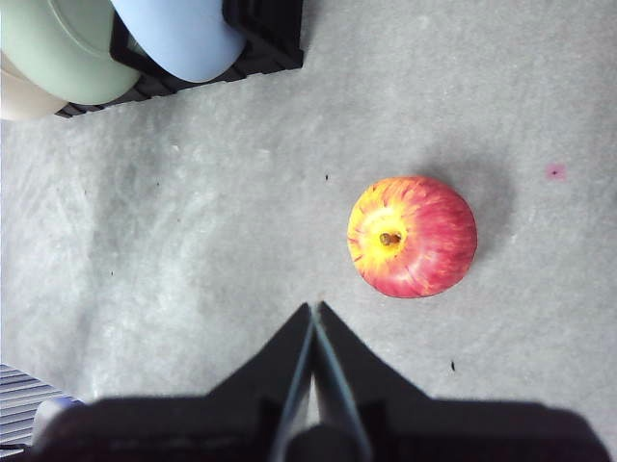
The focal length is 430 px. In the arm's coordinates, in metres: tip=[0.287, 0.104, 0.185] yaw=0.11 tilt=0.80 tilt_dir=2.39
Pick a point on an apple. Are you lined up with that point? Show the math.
Apple: at (412, 235)
Going straight down, the gripper lands at: (467, 319)
Error right in the picture ~ -0.008 m
Error up in the picture ~ 0.043 m
Picture right, in the arm's axes = (cos(yaw), sin(yaw)) = (cos(0.11), sin(0.11)) = (0.994, 0.110)
Picture up, in the arm's axes = (-sin(yaw), cos(yaw)) = (-0.110, 0.994)
Move = error right * picture right + error up * picture up = -0.008 * (0.994, 0.110) + 0.043 * (-0.110, 0.994) = (-0.013, 0.042) m
New position = tip + move = (0.287, 0.104) + (-0.013, 0.042) = (0.274, 0.146) m
Distance to move = sqrt((-0.013)**2 + 0.042**2) = 0.044 m
Lined up (within 0.02 m)? 0.044 >= 0.02, so no
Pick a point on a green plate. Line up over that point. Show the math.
Green plate: at (54, 38)
Going straight down, the gripper lands at: (467, 319)
Error right in the picture ~ -0.274 m
Error up in the picture ~ 0.218 m
Picture right, in the arm's axes = (cos(yaw), sin(yaw)) = (cos(0.11), sin(0.11)) = (0.994, 0.110)
Picture up, in the arm's axes = (-sin(yaw), cos(yaw)) = (-0.110, 0.994)
Move = error right * picture right + error up * picture up = -0.274 * (0.994, 0.110) + 0.218 * (-0.110, 0.994) = (-0.296, 0.187) m
New position = tip + move = (0.287, 0.104) + (-0.296, 0.187) = (-0.009, 0.291) m
Distance to move = sqrt((-0.296)**2 + 0.187**2) = 0.350 m
Lined up before the move (within 0.02 m)? 0.350 >= 0.02, so no
